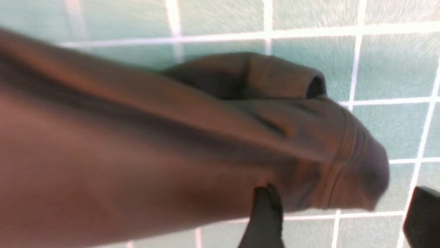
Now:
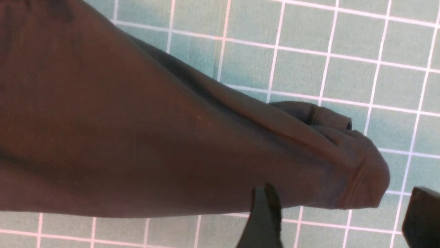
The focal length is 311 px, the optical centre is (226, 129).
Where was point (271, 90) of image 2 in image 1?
[182, 37]
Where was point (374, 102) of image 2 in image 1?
[365, 23]
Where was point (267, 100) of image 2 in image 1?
[178, 57]
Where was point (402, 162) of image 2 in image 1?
[418, 114]
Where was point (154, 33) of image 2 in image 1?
out of view
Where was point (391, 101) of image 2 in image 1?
[397, 15]
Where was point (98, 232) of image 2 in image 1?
out of view
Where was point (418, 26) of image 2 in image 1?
out of view
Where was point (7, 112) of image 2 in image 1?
out of view
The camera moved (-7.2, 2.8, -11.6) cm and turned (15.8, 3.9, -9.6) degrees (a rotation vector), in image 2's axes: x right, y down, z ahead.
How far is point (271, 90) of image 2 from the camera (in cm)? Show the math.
Same point in image 1: (182, 37)
Lens distortion: small
Without the rotation = (182, 37) rotated by (-15.8, -3.9, 9.6) degrees = (171, 117)
Shift in x = 171 - 271 = -100 px
Pixels from centre = 171 - 226 = -55 px
Depth = (focal length * move right - pixels from centre * move ahead) / shift = (311 * (-7.2) - (-55) * (-11.6)) / (-100) = (-2239.2 - 638) / (-100) = -2877.2 / (-100) = 28.8 cm
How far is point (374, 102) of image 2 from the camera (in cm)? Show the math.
Same point in image 1: (365, 23)
Lens distortion: small
Without the rotation = (365, 23) rotated by (-15.8, -3.9, 9.6) degrees = (343, 135)
Shift in y = 135 - 102 = 33 px
Pixels from centre = 135 - 129 = 6 px
Depth = (focal length * move down - pixels from centre * move ahead) / shift = (311 * 2.8 - 6 * (-11.6)) / 33 = (870.8 - (-69.6)) / 33 = 940.4 / 33 = 28.5 cm
